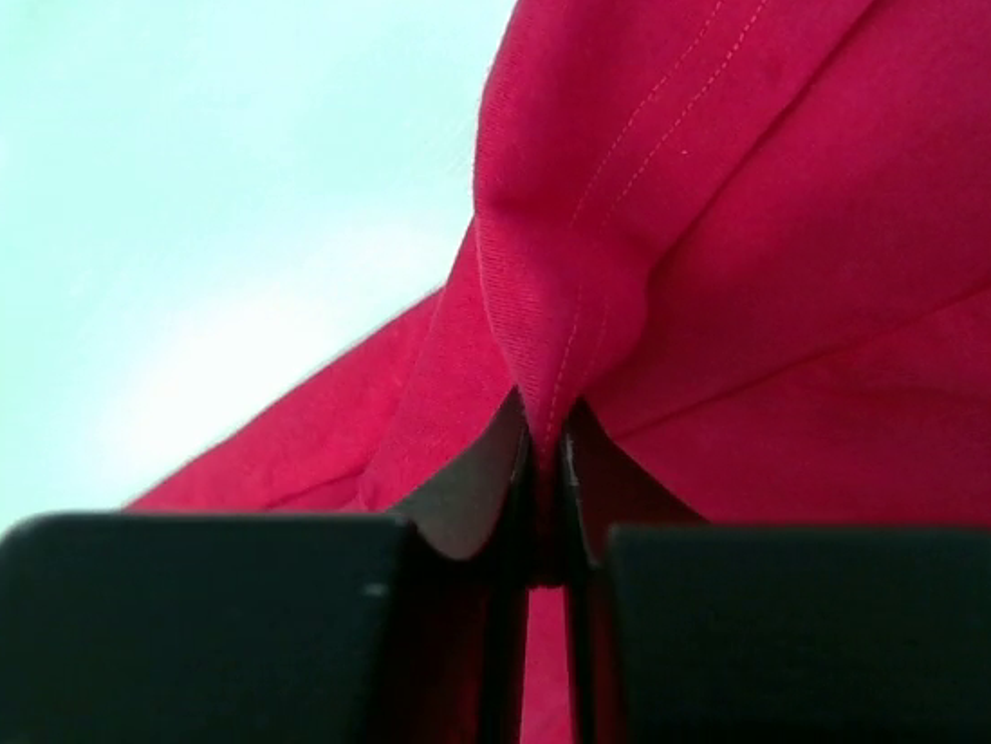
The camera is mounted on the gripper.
Input: Left or right: where is the fabric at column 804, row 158 relative to the jaws? Reply in plain English.
Output: right
Input: If the gripper moves 0.01 m in the direction it points, is it still short of the fabric, or not? Return a boolean.
Output: True
